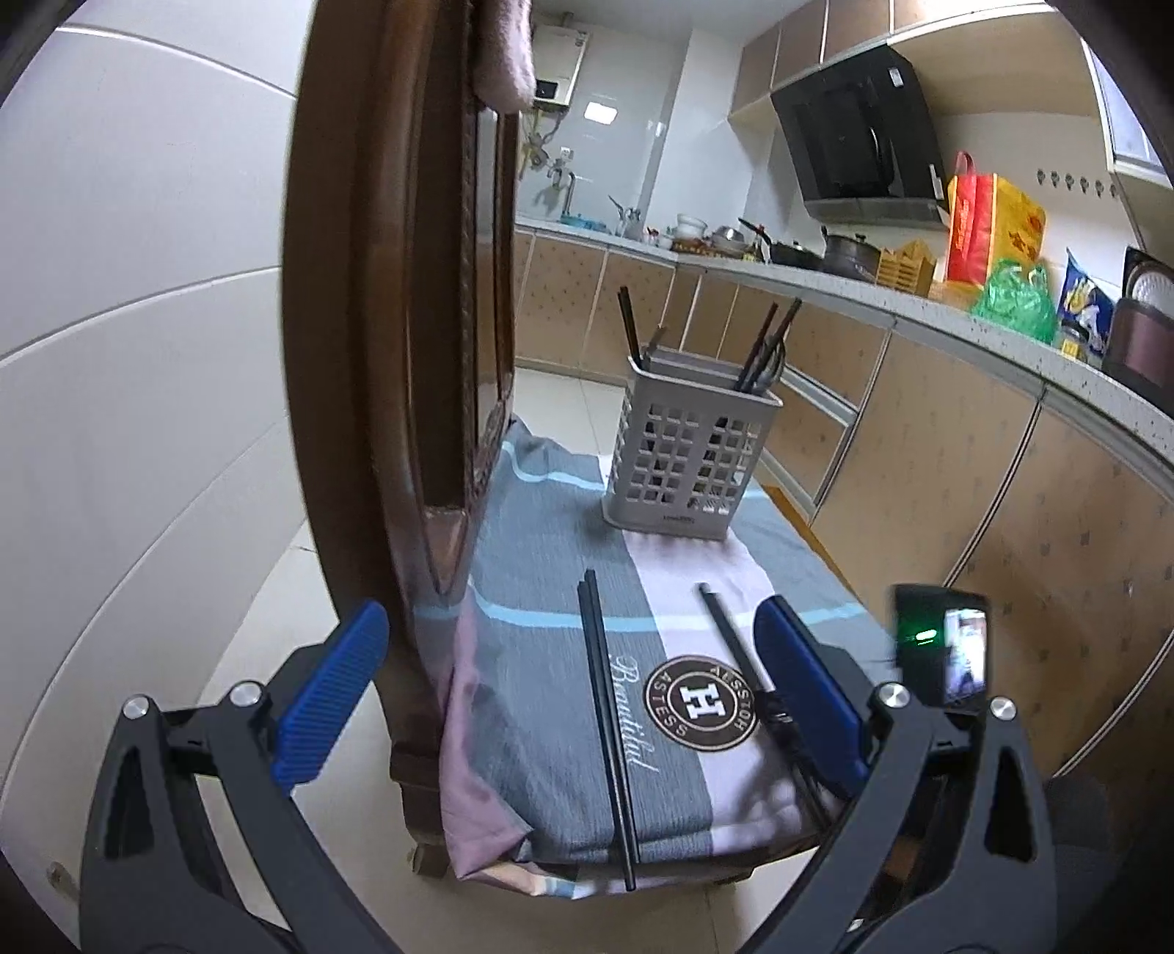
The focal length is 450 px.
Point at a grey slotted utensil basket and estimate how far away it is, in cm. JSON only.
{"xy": [690, 439], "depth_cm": 40.2}
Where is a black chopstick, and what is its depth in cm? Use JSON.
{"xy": [588, 591], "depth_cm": 35.0}
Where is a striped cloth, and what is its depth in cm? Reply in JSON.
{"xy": [523, 783], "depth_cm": 19.3}
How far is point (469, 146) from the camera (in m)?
0.18
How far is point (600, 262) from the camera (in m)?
2.14
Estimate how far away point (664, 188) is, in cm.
212.5
